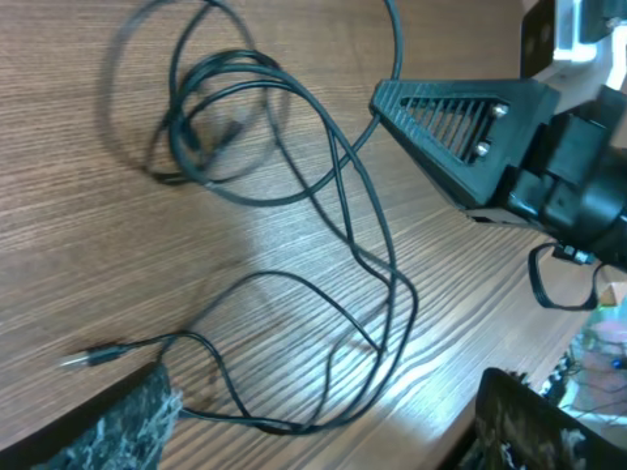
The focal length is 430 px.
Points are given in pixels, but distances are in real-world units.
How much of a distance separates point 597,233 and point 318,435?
24.7cm

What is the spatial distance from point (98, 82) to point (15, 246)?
0.114 meters

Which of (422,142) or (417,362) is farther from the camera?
(417,362)

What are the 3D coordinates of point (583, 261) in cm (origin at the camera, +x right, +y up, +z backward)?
(14.7, -1.5, -22.3)

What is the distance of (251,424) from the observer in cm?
30.1

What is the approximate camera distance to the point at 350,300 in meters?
0.375

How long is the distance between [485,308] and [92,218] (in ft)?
1.405

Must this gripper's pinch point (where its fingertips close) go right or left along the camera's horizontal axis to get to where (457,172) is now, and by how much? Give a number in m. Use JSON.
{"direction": "right", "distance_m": 0.070}

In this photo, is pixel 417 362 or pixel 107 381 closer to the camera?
pixel 107 381

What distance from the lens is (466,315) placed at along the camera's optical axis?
18.76 inches

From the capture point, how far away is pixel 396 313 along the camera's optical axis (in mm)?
407

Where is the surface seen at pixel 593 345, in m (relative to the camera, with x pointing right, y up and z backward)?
(1.579, -0.622, -2.303)

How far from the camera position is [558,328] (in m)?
0.609

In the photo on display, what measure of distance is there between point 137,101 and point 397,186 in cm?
25.7

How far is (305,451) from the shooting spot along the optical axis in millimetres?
324

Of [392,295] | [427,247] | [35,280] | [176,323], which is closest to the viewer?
[35,280]

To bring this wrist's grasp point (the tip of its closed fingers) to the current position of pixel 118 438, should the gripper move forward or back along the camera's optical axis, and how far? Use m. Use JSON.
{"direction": "back", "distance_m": 0.018}

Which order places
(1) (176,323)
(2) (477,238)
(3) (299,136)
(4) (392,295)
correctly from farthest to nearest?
(2) (477,238) → (4) (392,295) → (3) (299,136) → (1) (176,323)

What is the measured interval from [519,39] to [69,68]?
0.678 m

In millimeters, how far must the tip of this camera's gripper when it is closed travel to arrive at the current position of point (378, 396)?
308

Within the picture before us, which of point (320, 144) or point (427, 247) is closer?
point (320, 144)

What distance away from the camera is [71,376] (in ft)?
0.795

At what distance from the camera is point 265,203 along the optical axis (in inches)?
13.31

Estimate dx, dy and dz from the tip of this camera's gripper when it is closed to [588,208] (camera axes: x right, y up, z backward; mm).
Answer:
(128, 47, -100)

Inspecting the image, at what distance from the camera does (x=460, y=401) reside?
447mm

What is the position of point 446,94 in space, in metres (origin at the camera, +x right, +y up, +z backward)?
(0.068, 0.072, -0.215)

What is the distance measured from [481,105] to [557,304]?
1.674ft
